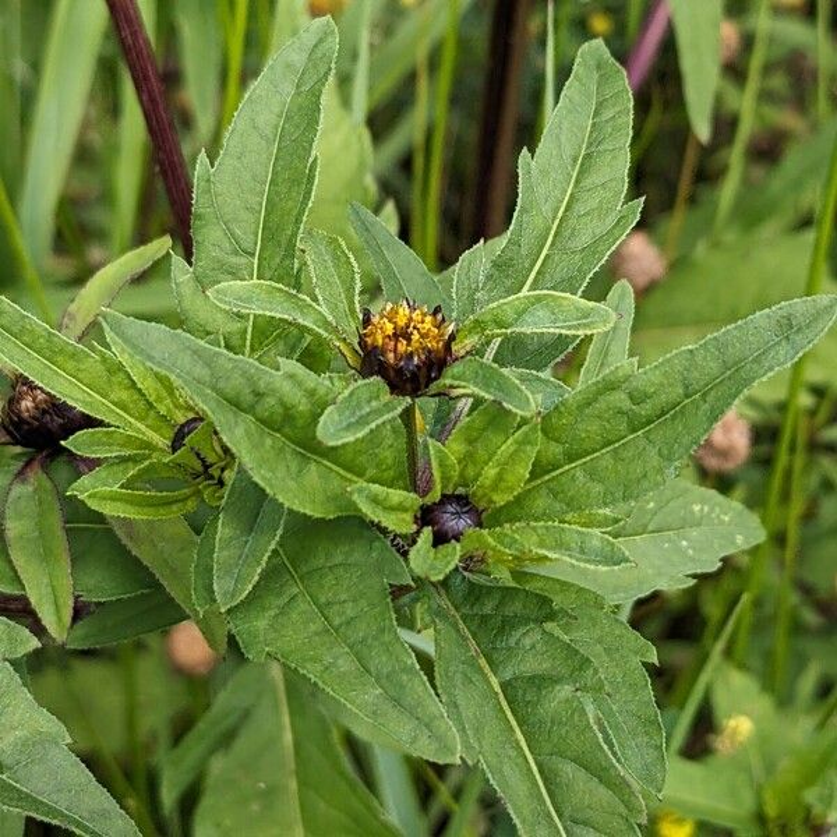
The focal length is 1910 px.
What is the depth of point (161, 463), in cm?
27.2
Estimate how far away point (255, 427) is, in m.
0.249
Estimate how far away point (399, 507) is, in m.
0.256
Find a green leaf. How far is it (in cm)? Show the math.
Location: (271, 419)
Edge pixels: (109, 315), (399, 486)
Span in pixels = sqrt((399 - 109)^2 + (486 - 315)^2) = 337 px
Real span ≈ 4.4 cm
Depth = focal length * real span / span in pixels = 1910 * 4.4 / 337 = 24.9 cm
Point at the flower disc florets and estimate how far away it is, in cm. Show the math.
Location: (406, 346)
Edge pixels: (360, 346), (449, 346)
Span in pixels = 449 - 360 = 89 px
Real span ≈ 1.2 cm
Depth = focal length * real span / span in pixels = 1910 * 1.2 / 89 = 25.8 cm
